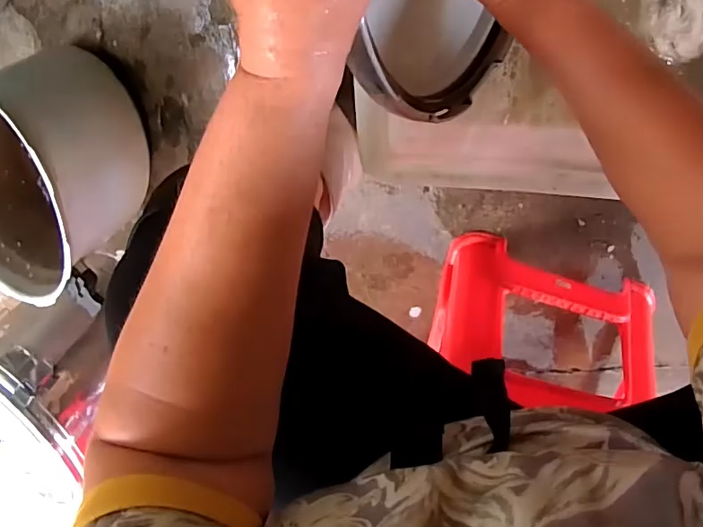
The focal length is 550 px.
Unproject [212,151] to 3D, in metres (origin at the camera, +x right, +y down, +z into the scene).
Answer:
(-0.060, -0.047, 0.227)

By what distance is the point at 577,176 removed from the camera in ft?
1.528

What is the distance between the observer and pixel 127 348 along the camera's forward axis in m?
0.257

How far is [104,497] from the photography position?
22.5 centimetres

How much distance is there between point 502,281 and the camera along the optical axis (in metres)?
0.661

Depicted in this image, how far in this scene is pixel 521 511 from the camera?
0.698ft

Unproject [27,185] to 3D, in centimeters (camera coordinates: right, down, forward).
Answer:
(-58.0, -13.1, 84.9)

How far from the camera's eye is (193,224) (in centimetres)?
23.4

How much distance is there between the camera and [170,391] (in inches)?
9.53

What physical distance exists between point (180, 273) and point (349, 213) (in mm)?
548

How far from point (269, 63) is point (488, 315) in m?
0.487

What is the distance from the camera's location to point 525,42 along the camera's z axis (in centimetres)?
32.7

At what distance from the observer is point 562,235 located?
690mm

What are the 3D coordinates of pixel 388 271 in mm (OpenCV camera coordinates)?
(55, 12, 813)
